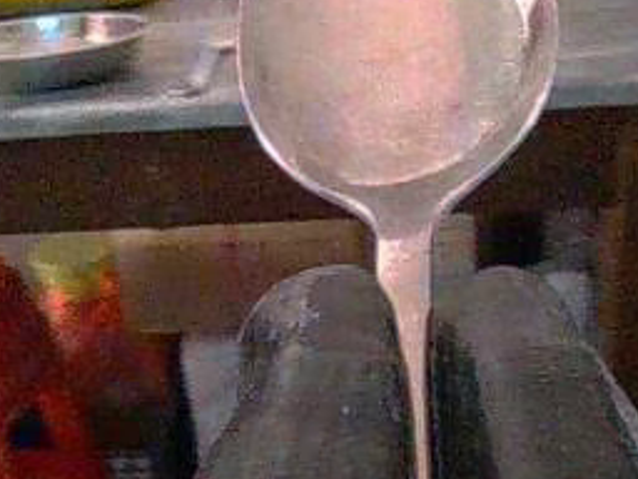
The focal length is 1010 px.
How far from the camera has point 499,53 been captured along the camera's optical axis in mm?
121

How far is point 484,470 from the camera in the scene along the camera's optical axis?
68 millimetres

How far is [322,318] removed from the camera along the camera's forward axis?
3.39 inches

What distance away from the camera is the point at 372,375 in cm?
7.5

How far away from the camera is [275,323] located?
3.51 inches

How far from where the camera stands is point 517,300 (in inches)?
3.65

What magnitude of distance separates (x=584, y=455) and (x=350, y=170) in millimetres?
61

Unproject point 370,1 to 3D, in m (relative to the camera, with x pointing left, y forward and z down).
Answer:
(-0.006, 0.124, -0.029)

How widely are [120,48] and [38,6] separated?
0.965 feet

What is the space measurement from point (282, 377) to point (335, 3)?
0.064 metres

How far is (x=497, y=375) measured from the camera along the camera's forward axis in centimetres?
7.5

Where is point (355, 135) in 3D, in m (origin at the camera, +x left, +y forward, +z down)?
(-0.004, 0.122, -0.012)

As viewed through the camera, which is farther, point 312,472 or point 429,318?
point 429,318

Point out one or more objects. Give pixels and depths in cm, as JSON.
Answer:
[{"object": "spoon", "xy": [399, 6], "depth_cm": 12.3}]

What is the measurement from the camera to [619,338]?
71.1 centimetres
